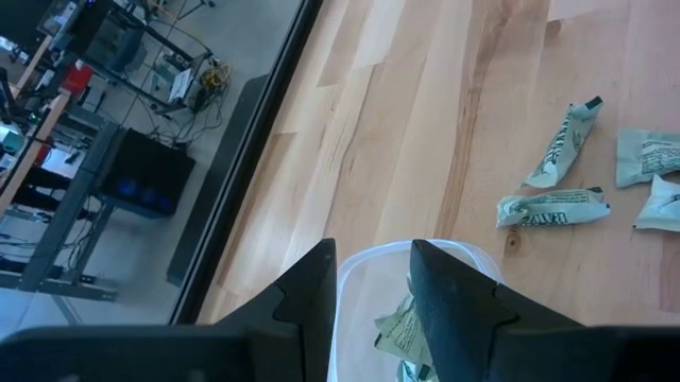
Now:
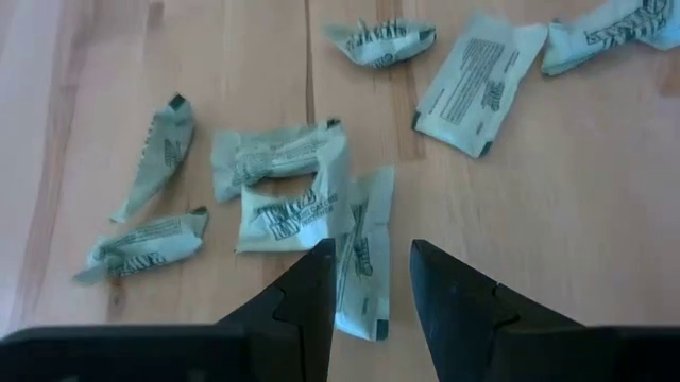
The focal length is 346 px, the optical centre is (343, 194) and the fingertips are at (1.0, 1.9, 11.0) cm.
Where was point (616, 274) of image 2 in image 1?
out of view
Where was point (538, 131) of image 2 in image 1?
out of view
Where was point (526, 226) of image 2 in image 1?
out of view
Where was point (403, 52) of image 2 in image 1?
out of view
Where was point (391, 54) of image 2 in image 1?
out of view
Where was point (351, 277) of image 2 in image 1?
out of view
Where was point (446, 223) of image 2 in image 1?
out of view
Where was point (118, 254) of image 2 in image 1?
[528, 209]
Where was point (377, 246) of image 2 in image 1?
out of view
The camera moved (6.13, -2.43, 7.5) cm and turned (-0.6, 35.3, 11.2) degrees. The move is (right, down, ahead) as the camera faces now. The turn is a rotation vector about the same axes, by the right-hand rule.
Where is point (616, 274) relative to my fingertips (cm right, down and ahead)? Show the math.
Match in image 1: out of view, so can't triangulate
Depth by eye ≈ 11.2 cm
Right of the camera ≈ 9.0 cm
Down from the camera ≈ 2.6 cm
Offset = (right, down, depth) − fingertips = (9.0, 2.6, 11.2) − (1.0, 1.9, 11.0) = (8.0, 0.7, 0.2) cm
Between the fingers? no
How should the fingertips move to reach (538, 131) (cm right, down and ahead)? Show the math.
Match in image 1: out of view, so can't triangulate
Depth by eye ≈ 13.0 cm
Right of the camera = (x − centre x) × depth ÷ focal length = (538 − 343) × 13.0 ÷ 346 = 7.3 cm
Down from the camera = (y − centre y) × depth ÷ focal length = (131 − 194) × 13.0 ÷ 346 = -2.4 cm
Offset = (right, down, depth) − fingertips = (7.3, -2.4, 13.0) − (1.0, 1.9, 11.0) = (6.3, -4.3, 2.0) cm
Between the fingers? no
